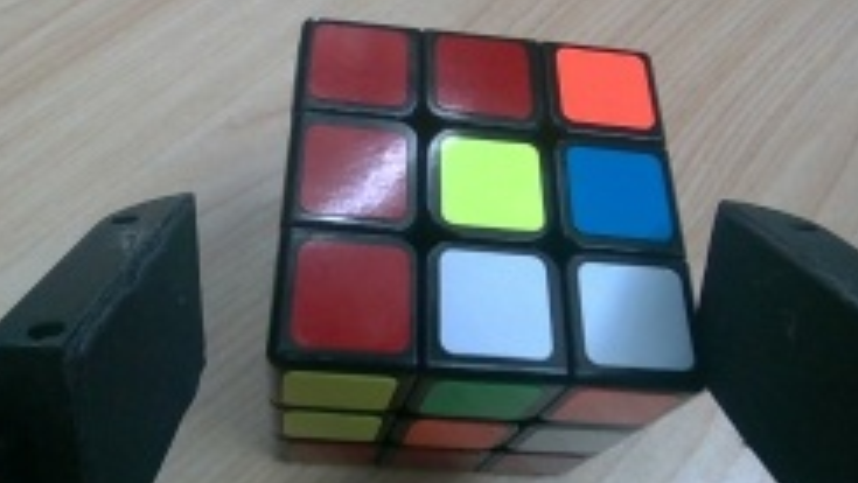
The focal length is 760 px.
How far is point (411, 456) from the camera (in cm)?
13.0
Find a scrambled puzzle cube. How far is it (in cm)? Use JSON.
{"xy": [481, 323], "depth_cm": 9.6}
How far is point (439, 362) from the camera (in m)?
0.093
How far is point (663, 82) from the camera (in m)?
0.195
